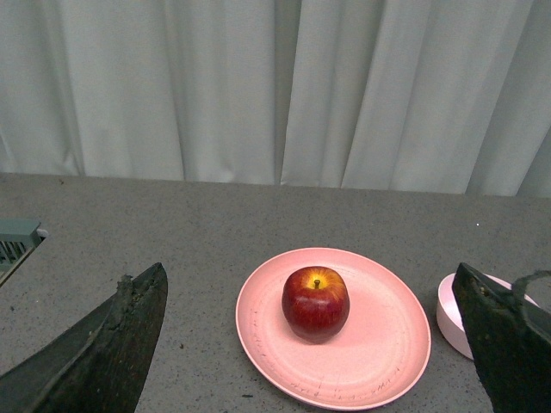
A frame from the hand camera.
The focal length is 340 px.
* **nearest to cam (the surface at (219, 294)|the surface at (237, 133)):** The surface at (219, 294).
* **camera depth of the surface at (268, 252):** 53.9cm.
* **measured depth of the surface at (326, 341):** 40.3cm.
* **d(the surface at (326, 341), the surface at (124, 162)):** 53.8cm.
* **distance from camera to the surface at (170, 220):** 59.8cm.
